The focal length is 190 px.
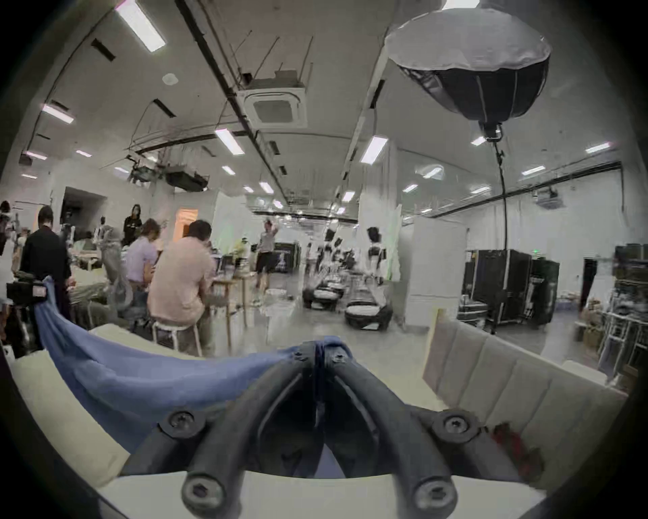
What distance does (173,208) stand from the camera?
568.4cm

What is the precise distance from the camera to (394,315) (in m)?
3.166

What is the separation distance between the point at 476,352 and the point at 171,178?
25.643 feet

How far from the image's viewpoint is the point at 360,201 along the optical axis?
5.699m

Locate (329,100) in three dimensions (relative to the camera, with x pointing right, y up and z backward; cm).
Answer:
(13.5, 397.1, -371.6)

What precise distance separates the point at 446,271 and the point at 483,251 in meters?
1.580

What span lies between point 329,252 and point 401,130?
4431 mm

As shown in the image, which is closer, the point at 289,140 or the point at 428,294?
the point at 428,294

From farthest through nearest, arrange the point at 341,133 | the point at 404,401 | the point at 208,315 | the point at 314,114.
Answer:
the point at 341,133 → the point at 314,114 → the point at 208,315 → the point at 404,401

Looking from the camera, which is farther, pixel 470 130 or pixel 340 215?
pixel 340 215

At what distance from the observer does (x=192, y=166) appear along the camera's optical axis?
17.634 feet

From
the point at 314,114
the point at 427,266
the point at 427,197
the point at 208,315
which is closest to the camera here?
the point at 208,315

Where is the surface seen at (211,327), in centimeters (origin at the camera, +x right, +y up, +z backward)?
(-110.4, -66.9, -160.8)

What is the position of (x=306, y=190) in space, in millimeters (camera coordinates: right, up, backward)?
(-752, 3019, -8048)

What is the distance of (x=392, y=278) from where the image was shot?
10.555 ft

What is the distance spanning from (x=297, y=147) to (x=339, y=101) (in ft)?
8.618

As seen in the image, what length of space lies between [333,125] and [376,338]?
5.564 metres

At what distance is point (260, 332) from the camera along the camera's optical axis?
2334 millimetres

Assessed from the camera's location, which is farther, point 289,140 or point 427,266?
point 289,140

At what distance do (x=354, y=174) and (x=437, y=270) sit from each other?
5222 mm

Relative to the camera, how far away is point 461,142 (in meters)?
4.206

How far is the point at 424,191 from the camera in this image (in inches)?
248.79

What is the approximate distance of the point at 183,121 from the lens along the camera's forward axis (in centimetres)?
366.0
